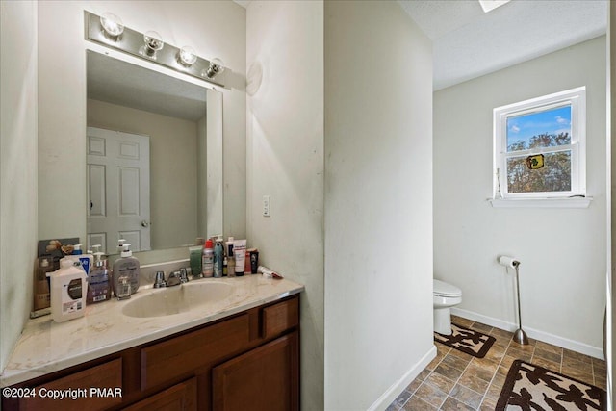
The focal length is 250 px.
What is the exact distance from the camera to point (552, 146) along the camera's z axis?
216 cm

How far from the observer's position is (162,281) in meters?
1.24

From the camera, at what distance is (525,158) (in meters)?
2.32

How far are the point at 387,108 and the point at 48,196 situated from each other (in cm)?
172

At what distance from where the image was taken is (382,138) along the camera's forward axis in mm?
1503

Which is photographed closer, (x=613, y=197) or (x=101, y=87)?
(x=613, y=197)

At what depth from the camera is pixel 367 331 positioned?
55.2 inches

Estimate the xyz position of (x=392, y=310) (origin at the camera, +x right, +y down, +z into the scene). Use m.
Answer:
(0.53, 0.66, 1.58)

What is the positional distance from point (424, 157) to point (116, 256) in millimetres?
2016

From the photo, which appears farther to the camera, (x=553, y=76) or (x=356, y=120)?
(x=553, y=76)

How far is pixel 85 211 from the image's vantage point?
111 cm

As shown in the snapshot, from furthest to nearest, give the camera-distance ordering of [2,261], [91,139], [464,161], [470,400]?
1. [464,161]
2. [470,400]
3. [91,139]
4. [2,261]

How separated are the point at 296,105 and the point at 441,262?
2458mm

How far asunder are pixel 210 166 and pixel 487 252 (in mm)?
2641

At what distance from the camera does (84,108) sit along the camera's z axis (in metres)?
1.11

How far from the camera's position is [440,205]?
2809mm

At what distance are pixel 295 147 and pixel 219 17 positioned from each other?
1011 millimetres

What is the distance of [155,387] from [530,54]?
3.32 meters

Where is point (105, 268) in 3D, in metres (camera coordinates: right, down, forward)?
(-0.87, 0.27, 1.08)

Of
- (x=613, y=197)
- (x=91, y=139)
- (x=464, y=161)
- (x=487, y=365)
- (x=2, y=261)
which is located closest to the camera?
(x=2, y=261)

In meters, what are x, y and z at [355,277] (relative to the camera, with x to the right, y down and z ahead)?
(0.25, 0.38, 1.33)

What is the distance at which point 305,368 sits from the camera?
4.11 feet
